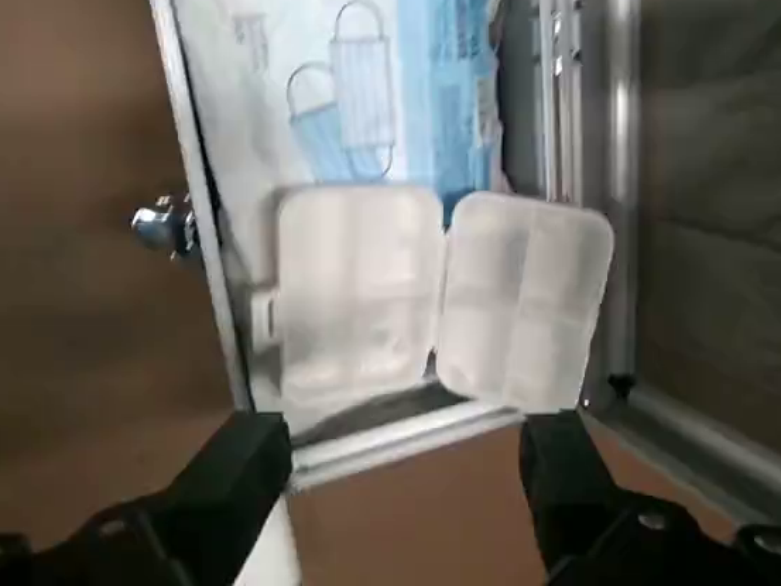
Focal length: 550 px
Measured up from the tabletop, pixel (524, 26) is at 104 millimeters.
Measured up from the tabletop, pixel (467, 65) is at 100 millimeters.
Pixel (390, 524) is 0 millimeters above the tabletop.
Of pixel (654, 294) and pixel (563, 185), pixel (654, 294) is higher.
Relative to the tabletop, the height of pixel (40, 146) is 0 millimeters.
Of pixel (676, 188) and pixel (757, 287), pixel (676, 188) is lower.
